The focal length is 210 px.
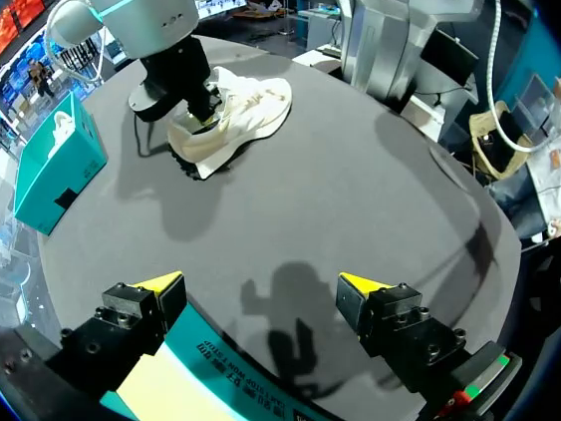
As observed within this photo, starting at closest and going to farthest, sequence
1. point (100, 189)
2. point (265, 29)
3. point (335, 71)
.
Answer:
point (100, 189) → point (335, 71) → point (265, 29)

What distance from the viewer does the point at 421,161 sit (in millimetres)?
390

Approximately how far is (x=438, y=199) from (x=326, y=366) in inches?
15.07

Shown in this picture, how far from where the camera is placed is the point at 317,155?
0.39 metres

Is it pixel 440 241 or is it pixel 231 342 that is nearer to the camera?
pixel 231 342

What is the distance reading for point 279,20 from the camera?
2.40 meters

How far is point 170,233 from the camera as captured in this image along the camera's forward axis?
0.33m

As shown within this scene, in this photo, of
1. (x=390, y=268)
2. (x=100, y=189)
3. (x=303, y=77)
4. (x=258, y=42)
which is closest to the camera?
(x=390, y=268)

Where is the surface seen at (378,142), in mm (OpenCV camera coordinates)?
(213, -145, 405)

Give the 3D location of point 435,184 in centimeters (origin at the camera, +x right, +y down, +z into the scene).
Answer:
(34.2, -5.2, 36.7)

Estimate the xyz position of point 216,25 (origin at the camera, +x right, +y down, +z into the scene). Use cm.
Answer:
(-102.3, -307.7, 237.8)

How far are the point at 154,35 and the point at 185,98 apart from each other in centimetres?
11.4

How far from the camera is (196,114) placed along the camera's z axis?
0.931 ft

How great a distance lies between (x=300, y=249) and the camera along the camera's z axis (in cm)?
32.2

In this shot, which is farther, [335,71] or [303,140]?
[335,71]

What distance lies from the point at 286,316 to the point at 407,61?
90.2 cm

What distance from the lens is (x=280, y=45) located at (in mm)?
1969

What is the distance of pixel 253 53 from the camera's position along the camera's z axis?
55.9 cm

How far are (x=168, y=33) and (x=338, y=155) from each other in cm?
34.8

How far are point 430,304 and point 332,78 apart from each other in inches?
23.33

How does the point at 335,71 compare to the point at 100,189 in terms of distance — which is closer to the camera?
the point at 100,189

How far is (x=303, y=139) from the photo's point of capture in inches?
15.94

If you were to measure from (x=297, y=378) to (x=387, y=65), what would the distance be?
95.6 centimetres
